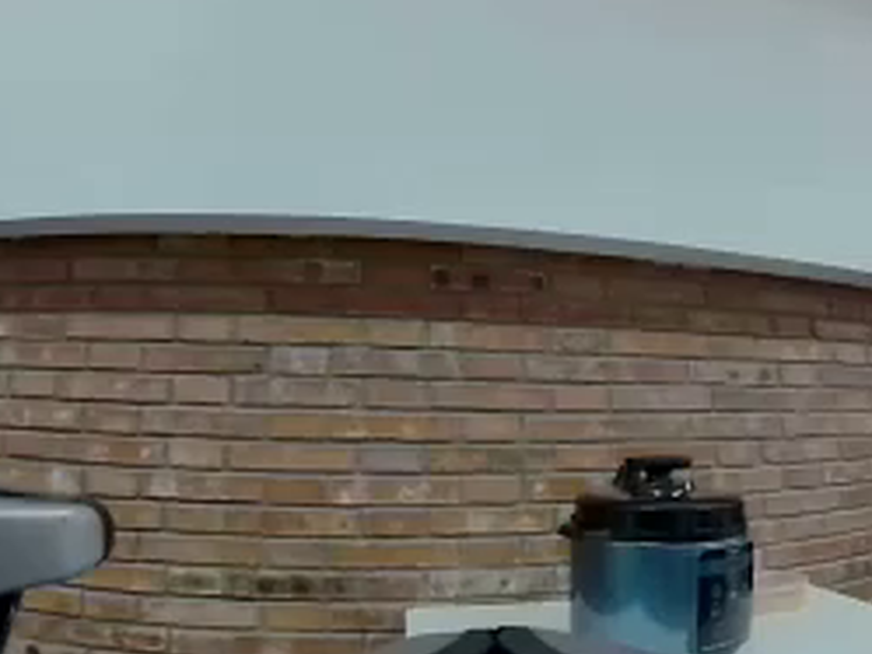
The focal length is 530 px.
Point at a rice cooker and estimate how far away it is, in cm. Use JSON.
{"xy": [663, 554], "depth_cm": 61.7}
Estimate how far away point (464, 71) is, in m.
0.926
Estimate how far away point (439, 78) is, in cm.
91.6
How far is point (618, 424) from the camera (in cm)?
103.7
